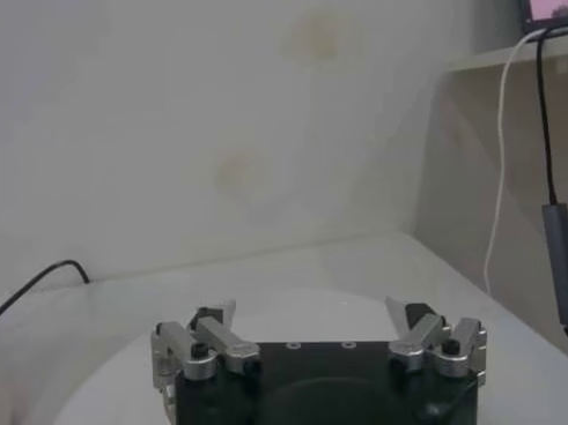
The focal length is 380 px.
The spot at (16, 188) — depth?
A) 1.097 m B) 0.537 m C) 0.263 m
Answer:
B) 0.537 m
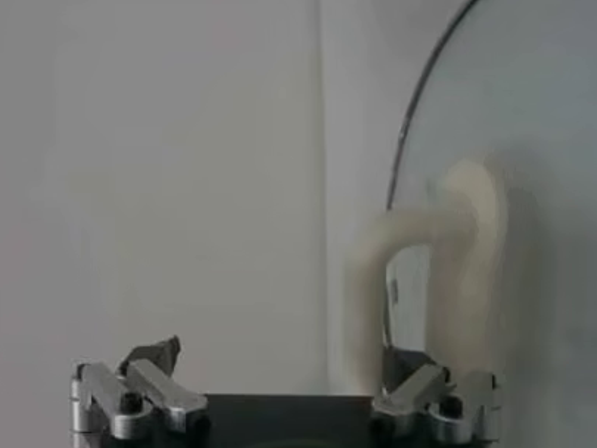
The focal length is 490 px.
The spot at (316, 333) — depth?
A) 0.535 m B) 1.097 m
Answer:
A) 0.535 m
